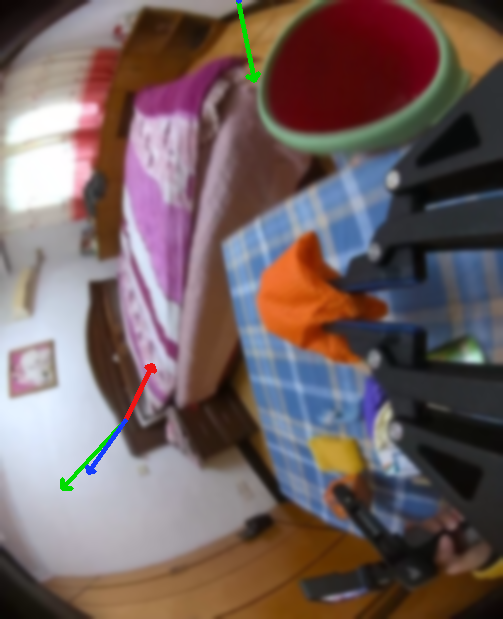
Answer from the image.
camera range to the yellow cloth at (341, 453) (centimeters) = 25.7
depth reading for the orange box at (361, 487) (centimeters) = 21.8
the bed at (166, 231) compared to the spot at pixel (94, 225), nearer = bed at (166, 231)
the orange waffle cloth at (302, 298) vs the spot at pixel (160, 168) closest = orange waffle cloth at (302, 298)
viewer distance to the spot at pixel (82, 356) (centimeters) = 179.6
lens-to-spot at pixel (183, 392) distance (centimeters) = 142.2
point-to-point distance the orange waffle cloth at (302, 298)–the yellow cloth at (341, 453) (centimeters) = 25.5
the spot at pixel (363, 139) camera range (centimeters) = 14.6
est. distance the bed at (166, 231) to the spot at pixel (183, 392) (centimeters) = 108.1
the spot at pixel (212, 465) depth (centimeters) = 160.4
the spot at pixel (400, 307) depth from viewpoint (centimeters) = 19.0
